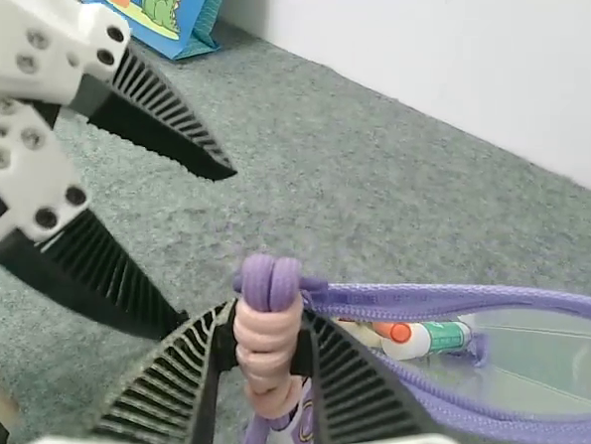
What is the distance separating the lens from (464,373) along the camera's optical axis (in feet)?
1.02

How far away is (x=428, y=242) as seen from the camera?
0.40m

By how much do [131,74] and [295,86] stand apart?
43.2 cm

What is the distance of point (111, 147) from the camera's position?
1.452ft

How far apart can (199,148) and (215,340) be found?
0.280ft

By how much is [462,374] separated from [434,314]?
0.21 m

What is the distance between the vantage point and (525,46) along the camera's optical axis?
1.498ft

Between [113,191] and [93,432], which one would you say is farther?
[113,191]

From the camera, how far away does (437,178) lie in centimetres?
46.7

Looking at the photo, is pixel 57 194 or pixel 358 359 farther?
pixel 57 194

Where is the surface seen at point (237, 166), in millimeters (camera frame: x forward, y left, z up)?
(444, 57, 55)

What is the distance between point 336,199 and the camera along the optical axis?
42.6 centimetres

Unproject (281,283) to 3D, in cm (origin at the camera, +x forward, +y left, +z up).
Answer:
(9.8, 0.3, -1.4)

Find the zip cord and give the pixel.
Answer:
(268, 321)

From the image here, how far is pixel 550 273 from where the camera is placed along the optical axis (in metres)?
0.39

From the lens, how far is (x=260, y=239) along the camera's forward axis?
379 millimetres

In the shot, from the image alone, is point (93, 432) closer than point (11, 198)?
Yes

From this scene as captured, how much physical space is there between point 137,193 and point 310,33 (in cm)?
34.3
